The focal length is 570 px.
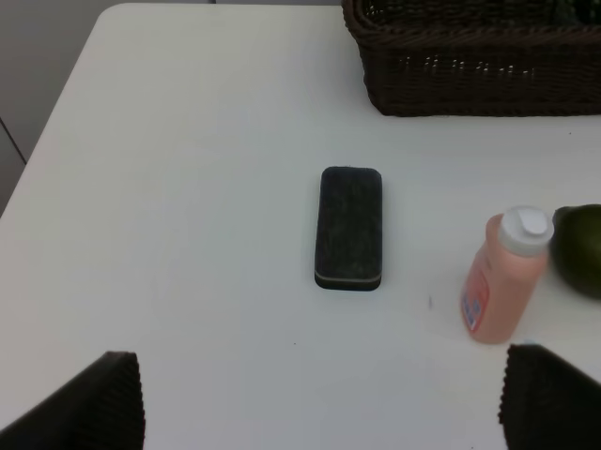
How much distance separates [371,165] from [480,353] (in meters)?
0.188

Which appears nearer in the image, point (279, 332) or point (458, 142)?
point (279, 332)

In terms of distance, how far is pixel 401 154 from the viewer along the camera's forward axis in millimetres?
509

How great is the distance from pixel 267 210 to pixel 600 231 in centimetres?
24.8

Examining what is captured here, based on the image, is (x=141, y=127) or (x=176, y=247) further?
(x=141, y=127)

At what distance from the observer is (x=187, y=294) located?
430 mm

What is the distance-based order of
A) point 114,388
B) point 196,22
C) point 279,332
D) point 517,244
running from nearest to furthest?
point 114,388 < point 517,244 < point 279,332 < point 196,22

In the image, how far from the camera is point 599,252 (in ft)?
1.290

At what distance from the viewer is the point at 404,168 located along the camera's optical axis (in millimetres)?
499

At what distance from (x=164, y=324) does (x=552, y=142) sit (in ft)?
1.198

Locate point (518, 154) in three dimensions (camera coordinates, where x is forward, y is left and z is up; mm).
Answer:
(503, -191, 61)

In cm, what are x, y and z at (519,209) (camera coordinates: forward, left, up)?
(33.0, -12.6, 0.8)

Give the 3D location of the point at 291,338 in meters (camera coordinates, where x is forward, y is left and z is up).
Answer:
(0.405, 0.006, -0.082)

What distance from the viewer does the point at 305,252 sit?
0.448m

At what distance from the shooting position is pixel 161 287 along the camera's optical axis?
43.5 cm

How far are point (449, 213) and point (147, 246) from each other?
245 mm

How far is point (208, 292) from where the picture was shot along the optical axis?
43.0cm

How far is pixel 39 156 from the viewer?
0.525 metres

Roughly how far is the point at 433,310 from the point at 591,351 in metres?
0.107

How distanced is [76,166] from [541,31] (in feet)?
1.337

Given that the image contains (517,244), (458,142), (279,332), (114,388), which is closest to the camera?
(114,388)

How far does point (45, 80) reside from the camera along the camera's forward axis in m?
0.769

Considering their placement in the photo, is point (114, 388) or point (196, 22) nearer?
point (114, 388)
